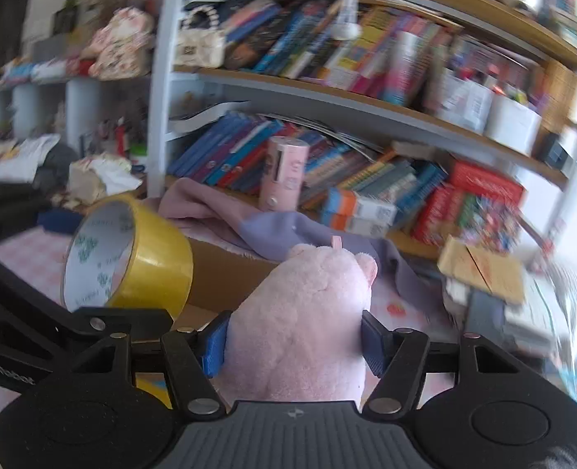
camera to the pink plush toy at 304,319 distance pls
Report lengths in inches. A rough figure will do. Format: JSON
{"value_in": 4}
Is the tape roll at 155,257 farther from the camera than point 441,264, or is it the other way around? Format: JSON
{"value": "point 441,264"}
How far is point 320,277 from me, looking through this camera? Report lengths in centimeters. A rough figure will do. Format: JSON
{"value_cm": 13}
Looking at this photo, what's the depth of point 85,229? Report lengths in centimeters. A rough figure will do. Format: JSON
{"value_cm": 17}
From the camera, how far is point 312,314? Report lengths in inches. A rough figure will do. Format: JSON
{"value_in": 4}
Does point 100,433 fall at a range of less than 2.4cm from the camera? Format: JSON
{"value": false}
